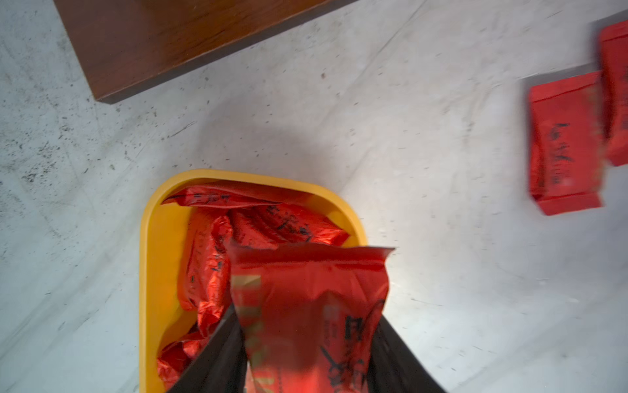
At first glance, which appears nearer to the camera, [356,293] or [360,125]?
[356,293]

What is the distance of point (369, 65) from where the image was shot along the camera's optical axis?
0.194 metres

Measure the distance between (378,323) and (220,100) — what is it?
206 mm

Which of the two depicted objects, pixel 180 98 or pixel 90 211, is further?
pixel 90 211

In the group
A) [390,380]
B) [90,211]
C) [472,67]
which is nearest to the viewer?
[390,380]

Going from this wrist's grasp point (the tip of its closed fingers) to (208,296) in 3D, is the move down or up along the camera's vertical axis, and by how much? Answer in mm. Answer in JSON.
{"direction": "down", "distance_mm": 20}

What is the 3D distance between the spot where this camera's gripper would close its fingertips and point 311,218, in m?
0.094

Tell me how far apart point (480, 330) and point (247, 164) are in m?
0.283

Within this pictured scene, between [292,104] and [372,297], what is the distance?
17.3 cm

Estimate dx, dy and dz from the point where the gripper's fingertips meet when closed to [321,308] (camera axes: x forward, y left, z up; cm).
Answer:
(-2.4, -0.4, 1.6)

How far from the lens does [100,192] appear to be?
22.5cm

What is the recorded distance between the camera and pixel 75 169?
8.76 inches

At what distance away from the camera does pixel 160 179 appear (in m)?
0.219

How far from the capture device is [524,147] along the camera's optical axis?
0.197 metres

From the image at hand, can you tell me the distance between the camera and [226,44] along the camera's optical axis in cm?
18.4

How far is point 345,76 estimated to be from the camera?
0.196 metres

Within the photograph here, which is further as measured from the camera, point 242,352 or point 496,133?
point 496,133

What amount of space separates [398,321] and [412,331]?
0.72 inches

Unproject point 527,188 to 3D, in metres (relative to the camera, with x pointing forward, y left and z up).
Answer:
(0.202, -0.201, 0.005)

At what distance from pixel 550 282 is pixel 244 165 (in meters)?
0.315

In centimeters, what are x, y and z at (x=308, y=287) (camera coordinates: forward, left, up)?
(7.0, 0.0, -2.8)

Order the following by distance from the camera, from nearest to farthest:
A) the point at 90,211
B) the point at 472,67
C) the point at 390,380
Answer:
the point at 390,380 < the point at 472,67 < the point at 90,211

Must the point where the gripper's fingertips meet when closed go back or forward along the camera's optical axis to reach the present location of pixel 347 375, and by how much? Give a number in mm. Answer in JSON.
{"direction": "back", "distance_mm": 19}

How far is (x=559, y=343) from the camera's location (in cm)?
22.3

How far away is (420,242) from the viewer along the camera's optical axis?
0.214 meters

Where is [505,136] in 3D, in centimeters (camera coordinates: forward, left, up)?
(19.7, -17.7, 4.8)

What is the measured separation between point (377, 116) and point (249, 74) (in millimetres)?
121
